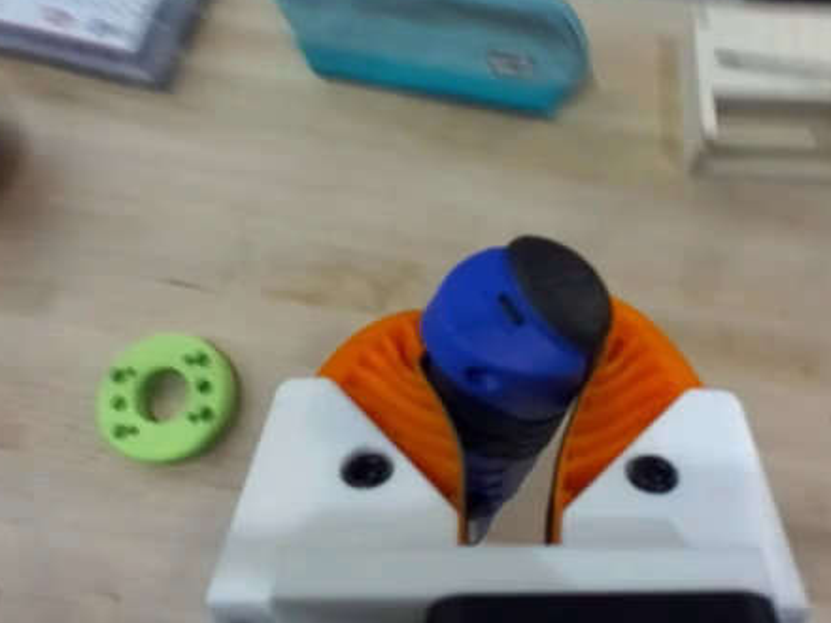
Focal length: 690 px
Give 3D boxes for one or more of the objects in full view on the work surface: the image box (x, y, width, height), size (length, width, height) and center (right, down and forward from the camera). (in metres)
1. green ring: [96, 334, 142, 129]; [0.092, 0.084, 0.021]; [-0.167, 0.062, 0.504] m

